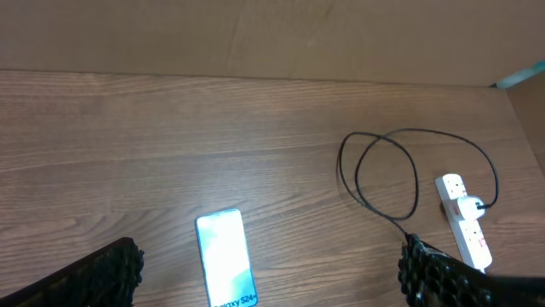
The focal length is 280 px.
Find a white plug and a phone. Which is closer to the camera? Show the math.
White plug: at (461, 205), depth: about 59.0 cm
Phone: at (232, 291), depth: about 44.0 cm
Compare the depths: 44.0 < 59.0
Answer: phone
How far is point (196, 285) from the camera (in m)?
0.435
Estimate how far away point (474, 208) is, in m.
0.590
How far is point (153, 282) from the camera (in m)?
0.418
